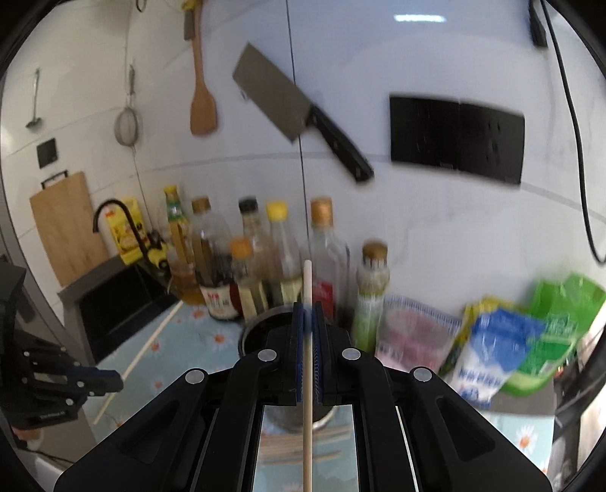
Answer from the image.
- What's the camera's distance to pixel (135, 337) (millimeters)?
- 419 millimeters.
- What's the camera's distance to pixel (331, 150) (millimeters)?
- 305 millimeters.
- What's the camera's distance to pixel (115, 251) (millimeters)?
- 710 millimeters.
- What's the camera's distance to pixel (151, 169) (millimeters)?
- 639 millimeters.
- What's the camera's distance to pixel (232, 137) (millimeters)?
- 388 millimeters.
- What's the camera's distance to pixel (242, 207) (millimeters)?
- 376 millimeters.
